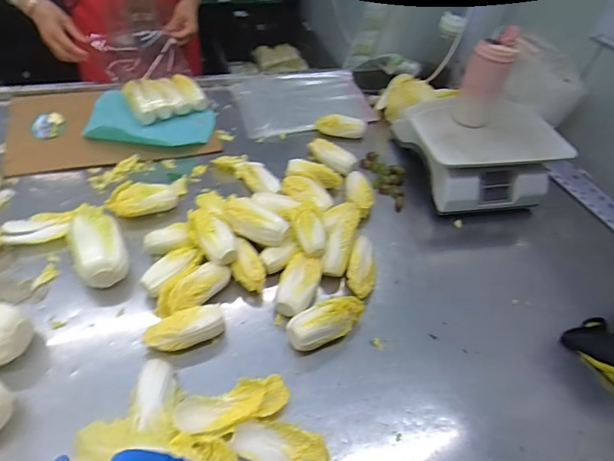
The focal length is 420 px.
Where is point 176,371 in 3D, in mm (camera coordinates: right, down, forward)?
(-182, 197, 583)

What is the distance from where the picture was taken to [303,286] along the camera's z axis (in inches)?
26.10

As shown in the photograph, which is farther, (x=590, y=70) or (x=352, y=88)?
(x=352, y=88)

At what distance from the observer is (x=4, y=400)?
0.494 meters

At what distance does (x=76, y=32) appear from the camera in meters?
0.993

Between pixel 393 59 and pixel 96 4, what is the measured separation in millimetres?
813

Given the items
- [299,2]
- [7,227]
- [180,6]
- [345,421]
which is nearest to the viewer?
[345,421]

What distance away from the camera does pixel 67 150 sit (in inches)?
35.04

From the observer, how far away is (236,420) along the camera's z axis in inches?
20.71

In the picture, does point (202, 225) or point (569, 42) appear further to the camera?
point (569, 42)

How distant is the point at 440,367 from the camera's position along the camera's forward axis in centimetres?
64.4

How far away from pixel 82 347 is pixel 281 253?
1.065 feet

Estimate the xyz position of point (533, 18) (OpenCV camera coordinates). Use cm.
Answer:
(59.5, -55.7, 110.3)

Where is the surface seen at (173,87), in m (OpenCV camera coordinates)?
(-0.320, -0.342, 1.003)

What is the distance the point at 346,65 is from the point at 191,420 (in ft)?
3.566

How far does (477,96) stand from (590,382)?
1.894ft

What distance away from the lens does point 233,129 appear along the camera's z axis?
1007 millimetres

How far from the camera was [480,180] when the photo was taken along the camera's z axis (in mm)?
827

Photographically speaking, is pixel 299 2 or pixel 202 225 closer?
pixel 202 225

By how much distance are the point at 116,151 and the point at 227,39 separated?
122.6 cm

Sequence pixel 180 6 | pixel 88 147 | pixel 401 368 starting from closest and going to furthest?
pixel 401 368 → pixel 88 147 → pixel 180 6

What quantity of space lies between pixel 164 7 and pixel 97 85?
30.3 cm

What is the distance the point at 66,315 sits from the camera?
62.4 centimetres
